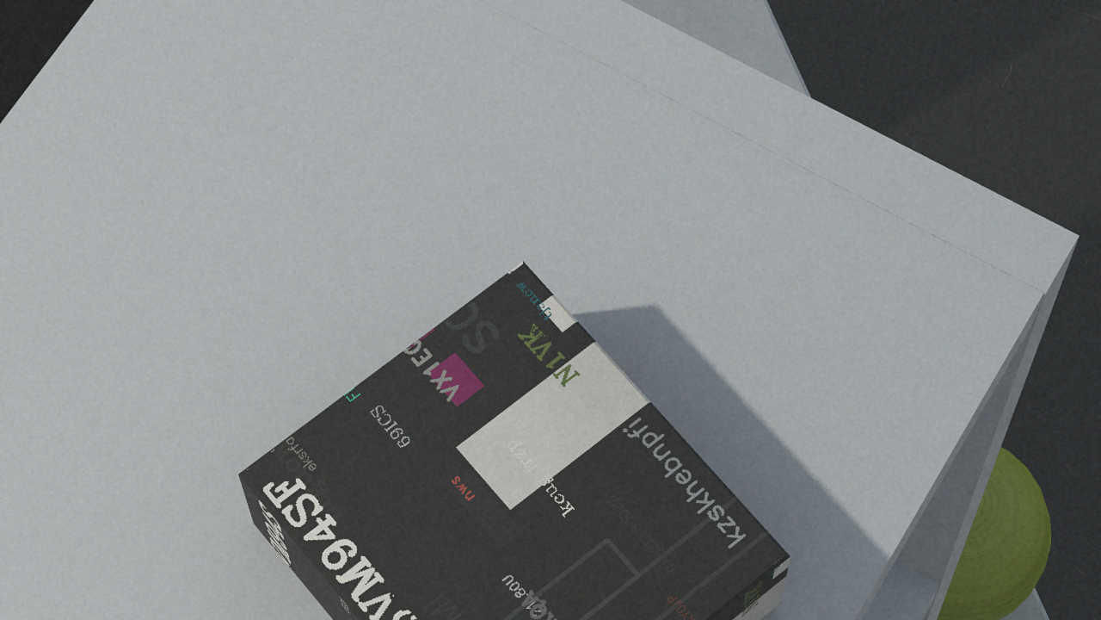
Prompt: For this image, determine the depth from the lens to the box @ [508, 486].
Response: 60.3cm

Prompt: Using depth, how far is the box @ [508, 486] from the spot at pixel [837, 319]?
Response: 9.7cm

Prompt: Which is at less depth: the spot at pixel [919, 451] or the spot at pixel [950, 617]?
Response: the spot at pixel [919, 451]

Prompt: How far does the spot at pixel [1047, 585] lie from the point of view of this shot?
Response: 172.0cm

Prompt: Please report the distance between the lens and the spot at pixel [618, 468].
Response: 60.4cm

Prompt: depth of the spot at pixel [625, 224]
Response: 66.4cm

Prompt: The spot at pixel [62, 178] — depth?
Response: 67.1cm

